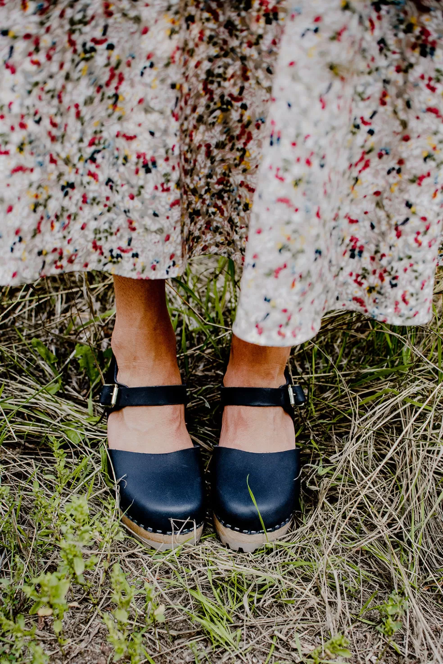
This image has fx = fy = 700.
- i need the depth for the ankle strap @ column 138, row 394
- 69.8 centimetres
